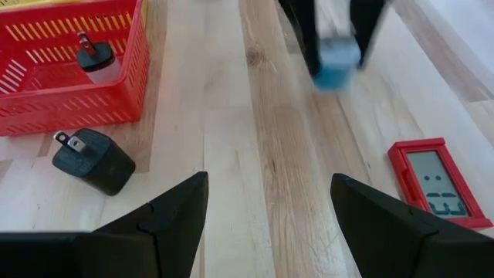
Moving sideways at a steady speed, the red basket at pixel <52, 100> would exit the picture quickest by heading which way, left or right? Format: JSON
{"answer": "left"}
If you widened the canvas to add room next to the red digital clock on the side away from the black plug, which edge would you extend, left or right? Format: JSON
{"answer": "right"}
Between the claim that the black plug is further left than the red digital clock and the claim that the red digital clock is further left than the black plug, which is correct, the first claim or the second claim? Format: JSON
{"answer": "the first claim"}
